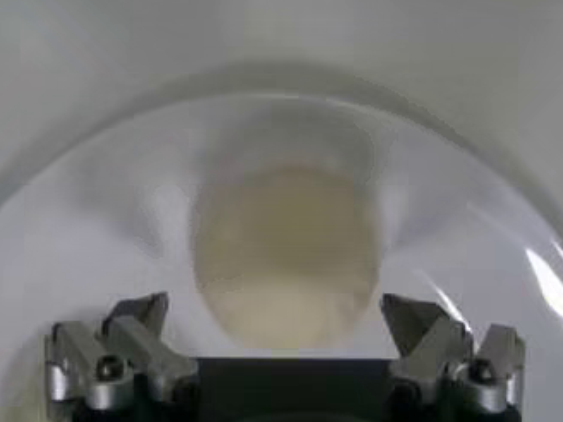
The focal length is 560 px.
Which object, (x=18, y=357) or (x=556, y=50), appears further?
(x=556, y=50)

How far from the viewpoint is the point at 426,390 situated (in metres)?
0.15

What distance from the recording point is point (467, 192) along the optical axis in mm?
260

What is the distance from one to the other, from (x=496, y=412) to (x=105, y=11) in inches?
9.33

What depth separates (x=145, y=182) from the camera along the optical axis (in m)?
0.25

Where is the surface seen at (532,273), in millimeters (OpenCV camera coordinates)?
(115, 28, 266)

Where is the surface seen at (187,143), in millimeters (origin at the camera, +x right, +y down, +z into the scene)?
(-42, -31, 249)

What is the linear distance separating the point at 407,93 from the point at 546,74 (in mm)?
74

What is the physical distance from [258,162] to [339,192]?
4.0cm

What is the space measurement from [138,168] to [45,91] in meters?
0.06

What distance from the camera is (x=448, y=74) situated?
0.28m

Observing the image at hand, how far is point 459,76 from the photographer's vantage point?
284mm

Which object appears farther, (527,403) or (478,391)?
(527,403)

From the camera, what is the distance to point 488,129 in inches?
11.17

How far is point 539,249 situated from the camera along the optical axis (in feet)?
0.86

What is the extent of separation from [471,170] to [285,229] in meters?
0.09

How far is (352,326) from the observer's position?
0.872 feet

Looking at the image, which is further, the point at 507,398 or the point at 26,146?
the point at 26,146

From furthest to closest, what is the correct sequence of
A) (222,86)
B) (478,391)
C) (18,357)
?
(222,86) > (18,357) > (478,391)

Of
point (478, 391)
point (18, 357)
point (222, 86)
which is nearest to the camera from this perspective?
point (478, 391)

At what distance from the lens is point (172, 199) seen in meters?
0.25

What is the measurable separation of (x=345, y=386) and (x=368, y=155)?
12.6 cm

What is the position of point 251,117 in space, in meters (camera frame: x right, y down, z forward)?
(-0.014, -0.042, 0.250)
